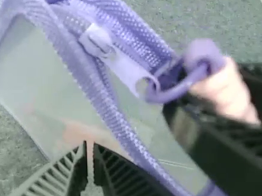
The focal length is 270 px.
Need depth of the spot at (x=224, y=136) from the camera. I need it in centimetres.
8.1 centimetres
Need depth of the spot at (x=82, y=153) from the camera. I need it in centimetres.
12.6 centimetres
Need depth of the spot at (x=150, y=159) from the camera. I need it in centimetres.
11.6 centimetres
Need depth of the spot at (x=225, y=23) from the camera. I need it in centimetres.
58.2 centimetres
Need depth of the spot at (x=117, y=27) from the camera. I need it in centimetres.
11.3 centimetres
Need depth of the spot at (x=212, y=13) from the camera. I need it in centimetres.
57.8 centimetres
